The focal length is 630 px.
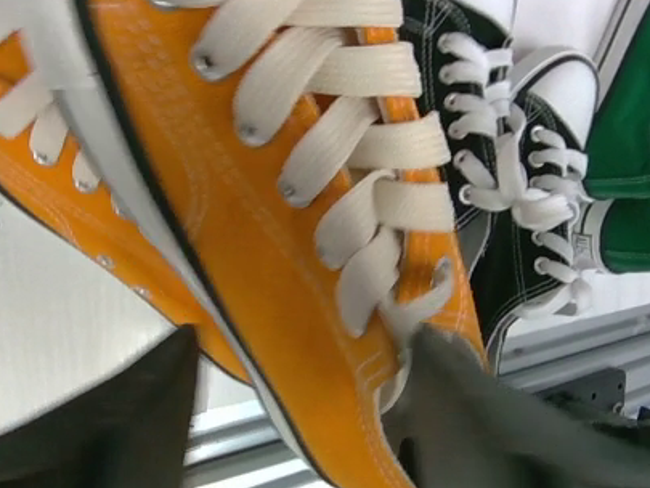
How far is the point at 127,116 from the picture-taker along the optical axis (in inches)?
5.25

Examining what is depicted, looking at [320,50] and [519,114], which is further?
[519,114]

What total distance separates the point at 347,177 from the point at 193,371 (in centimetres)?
5.7

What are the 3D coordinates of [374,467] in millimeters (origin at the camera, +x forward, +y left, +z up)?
(190, -15, -68)

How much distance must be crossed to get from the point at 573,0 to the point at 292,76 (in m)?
0.40

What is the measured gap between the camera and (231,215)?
14.8 centimetres

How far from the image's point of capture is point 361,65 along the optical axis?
0.13 meters

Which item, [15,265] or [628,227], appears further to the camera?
[628,227]

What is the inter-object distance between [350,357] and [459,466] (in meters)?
0.07

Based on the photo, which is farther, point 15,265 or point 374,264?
point 15,265

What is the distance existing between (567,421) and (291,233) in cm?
7.8

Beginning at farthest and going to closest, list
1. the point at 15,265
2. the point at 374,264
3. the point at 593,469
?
the point at 15,265
the point at 374,264
the point at 593,469

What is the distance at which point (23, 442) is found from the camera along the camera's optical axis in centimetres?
7.8

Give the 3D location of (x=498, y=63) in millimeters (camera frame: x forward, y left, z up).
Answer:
(336, -91, 95)

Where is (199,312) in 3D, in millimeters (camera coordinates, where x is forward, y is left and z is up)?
(250, 51, -28)

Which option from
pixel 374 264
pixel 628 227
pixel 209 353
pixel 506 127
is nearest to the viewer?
pixel 374 264

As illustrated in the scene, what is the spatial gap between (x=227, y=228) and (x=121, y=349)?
170 mm

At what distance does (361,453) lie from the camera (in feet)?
0.62

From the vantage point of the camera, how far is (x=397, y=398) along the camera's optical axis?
0.17 meters

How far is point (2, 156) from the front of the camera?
0.711ft

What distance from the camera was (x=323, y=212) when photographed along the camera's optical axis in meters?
0.14

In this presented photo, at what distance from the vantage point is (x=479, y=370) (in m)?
0.11

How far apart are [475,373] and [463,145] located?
22.6cm
